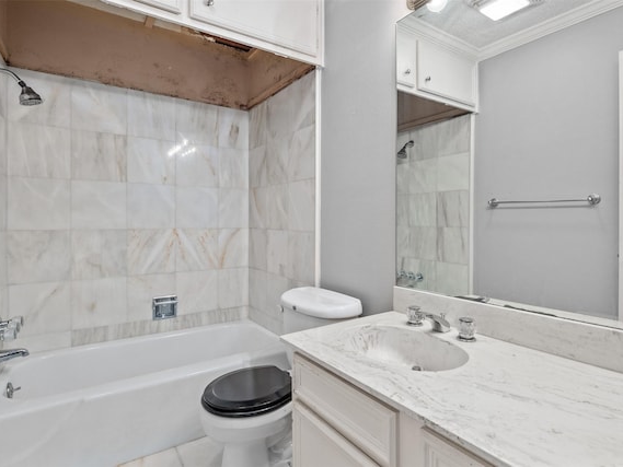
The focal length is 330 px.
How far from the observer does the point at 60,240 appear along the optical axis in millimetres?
1957

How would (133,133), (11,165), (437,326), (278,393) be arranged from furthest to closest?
(133,133) → (11,165) → (278,393) → (437,326)

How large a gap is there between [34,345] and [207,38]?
2.23 metres

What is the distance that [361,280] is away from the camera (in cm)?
160

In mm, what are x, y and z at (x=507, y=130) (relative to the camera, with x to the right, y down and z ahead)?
(630, -331, 1064)

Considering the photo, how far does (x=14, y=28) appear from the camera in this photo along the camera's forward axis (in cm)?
182

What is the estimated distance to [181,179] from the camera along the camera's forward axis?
2323mm

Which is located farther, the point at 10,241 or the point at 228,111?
the point at 228,111

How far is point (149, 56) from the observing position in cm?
221

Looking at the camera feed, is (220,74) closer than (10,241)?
No

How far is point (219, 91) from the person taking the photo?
2461mm

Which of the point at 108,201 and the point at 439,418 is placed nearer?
the point at 439,418

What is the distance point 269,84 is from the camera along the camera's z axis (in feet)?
7.44

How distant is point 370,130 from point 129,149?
1.58 m

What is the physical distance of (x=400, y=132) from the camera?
1414 mm

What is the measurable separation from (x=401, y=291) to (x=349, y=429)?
671 mm

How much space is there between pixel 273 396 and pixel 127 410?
74 cm

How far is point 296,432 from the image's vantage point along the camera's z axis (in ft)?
3.40

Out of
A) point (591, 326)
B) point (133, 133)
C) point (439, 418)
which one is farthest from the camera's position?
point (133, 133)

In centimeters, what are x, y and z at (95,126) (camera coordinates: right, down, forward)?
(-134, -66, 204)

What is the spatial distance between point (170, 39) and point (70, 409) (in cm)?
227

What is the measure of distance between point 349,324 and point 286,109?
4.84 ft

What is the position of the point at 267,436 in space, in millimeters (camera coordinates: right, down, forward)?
(-178, 827, 1338)
